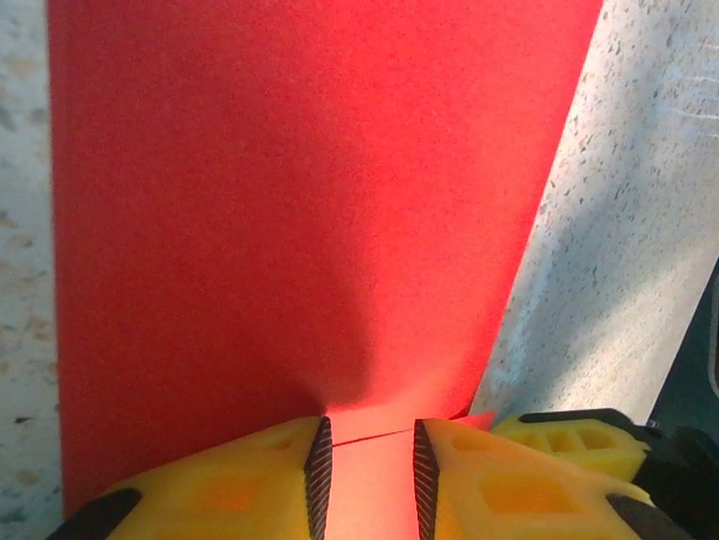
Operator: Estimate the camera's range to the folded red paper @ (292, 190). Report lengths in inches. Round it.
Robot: 3 in
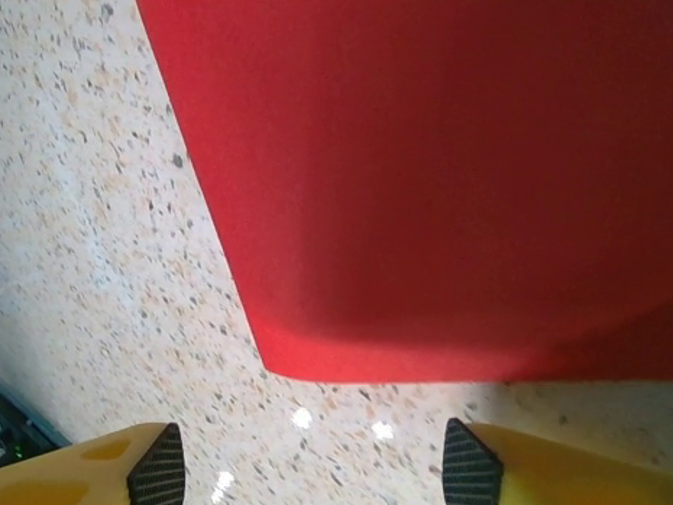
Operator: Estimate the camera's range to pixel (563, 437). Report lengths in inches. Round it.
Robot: 4 in
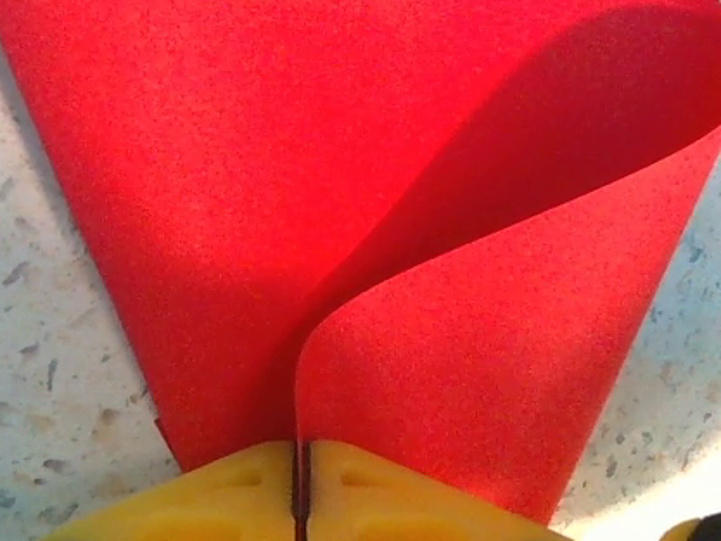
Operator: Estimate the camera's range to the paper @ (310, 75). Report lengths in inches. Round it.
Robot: 3 in
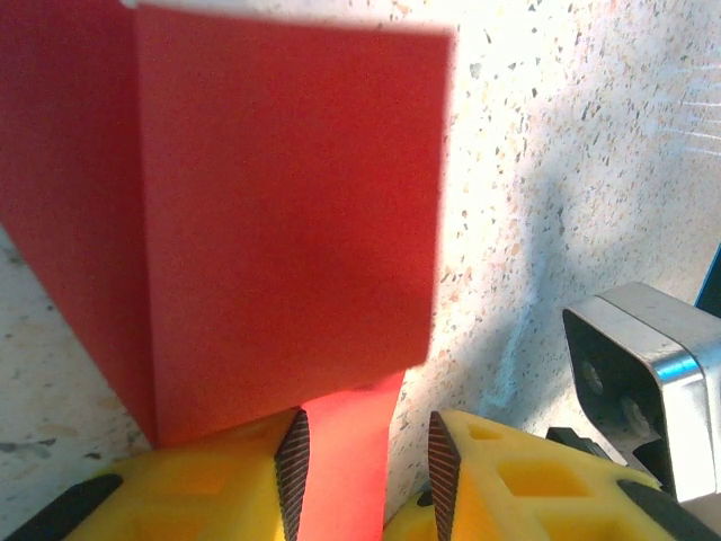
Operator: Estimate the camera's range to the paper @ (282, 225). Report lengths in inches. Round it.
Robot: 3 in
